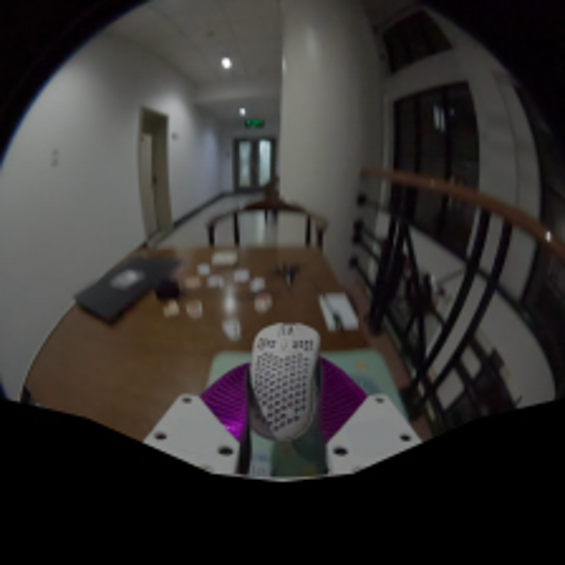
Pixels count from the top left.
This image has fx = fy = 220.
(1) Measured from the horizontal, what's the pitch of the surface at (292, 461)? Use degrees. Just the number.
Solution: 1
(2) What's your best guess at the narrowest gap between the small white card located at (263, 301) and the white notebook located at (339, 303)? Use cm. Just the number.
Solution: 10.1
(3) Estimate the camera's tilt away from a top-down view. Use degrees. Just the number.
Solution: 60
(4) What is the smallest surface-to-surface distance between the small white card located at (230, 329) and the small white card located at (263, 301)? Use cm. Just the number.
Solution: 5.2
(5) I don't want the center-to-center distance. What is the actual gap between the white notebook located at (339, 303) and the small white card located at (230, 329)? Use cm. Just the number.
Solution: 15.9
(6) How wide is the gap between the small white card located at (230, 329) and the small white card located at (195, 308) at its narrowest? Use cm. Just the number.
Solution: 5.5
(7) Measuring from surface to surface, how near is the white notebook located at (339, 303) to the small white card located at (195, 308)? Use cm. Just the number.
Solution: 23.9
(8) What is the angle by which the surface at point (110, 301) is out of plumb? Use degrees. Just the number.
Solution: 88
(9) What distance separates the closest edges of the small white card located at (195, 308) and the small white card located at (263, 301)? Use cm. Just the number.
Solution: 11.1
